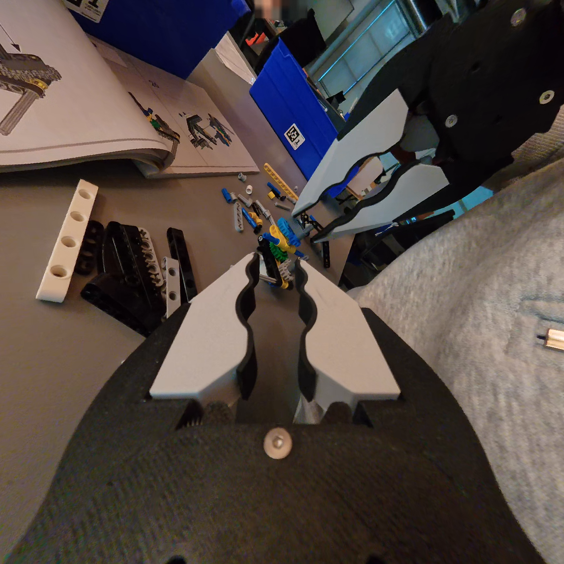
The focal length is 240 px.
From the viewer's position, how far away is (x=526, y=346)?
0.10 metres

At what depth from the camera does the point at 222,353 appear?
0.07m

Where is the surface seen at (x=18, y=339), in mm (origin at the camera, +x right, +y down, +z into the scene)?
(-96, 21, 86)

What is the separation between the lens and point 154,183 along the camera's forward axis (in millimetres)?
173

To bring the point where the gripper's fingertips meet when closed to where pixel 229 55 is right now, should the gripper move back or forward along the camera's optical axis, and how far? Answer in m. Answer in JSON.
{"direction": "forward", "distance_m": 0.359}

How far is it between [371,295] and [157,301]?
136 mm

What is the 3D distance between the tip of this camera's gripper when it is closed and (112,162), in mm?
127

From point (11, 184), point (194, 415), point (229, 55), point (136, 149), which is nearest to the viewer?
point (194, 415)

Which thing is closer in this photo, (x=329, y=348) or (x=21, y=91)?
(x=329, y=348)

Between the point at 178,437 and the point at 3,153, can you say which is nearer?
the point at 178,437

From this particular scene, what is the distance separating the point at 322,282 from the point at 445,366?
8.1 cm

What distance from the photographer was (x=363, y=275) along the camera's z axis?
50.0 centimetres

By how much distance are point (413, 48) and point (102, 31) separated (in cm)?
23.8

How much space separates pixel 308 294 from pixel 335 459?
62 millimetres

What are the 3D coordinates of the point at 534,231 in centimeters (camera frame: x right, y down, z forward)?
(14.0, -2.8, 13.1)

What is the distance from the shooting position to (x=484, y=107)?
12.9cm

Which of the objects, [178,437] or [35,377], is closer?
[178,437]

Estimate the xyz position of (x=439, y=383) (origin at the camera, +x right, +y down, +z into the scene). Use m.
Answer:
(0.044, 0.028, 0.066)

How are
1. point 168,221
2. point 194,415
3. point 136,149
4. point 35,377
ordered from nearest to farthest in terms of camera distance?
point 194,415 < point 35,377 < point 136,149 < point 168,221

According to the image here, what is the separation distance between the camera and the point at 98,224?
4.88 inches

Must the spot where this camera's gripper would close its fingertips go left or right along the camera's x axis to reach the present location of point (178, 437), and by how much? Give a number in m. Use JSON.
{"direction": "left", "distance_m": 0.022}

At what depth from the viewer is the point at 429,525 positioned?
40 millimetres

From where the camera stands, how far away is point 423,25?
14.565 feet

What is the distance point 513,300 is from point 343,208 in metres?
0.64

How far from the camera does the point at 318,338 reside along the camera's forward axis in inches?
3.15

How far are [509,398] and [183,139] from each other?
291mm

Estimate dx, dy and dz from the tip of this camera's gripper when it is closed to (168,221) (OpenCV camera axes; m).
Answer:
(-0.080, -0.028, 0.014)
